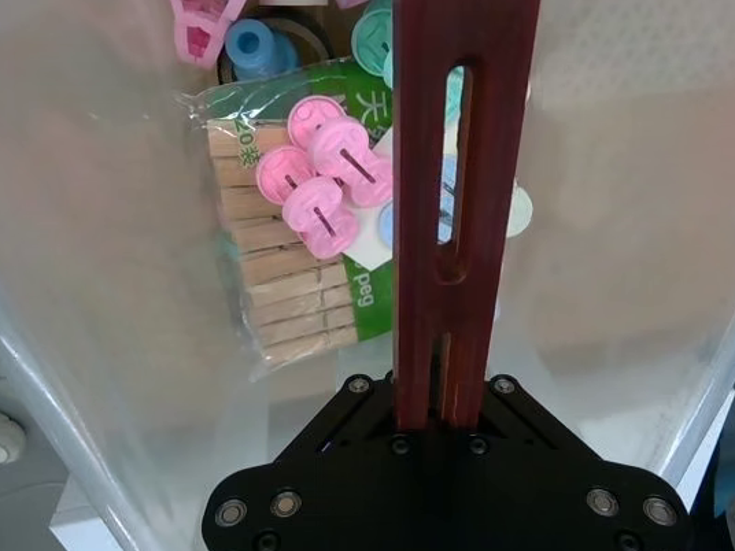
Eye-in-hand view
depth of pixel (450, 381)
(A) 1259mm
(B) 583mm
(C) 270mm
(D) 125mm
(D)
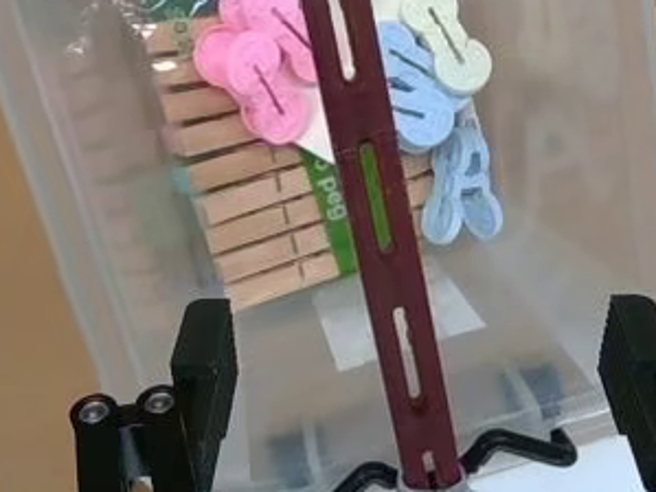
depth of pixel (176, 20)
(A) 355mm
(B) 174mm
(A)
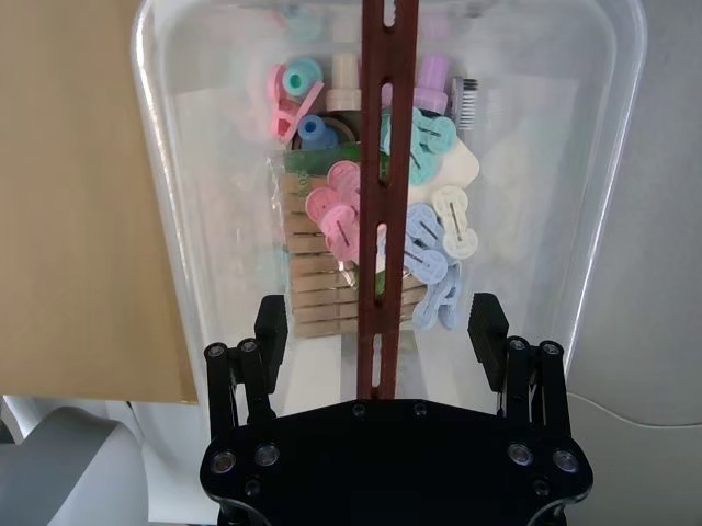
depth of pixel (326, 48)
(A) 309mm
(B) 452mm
(A)
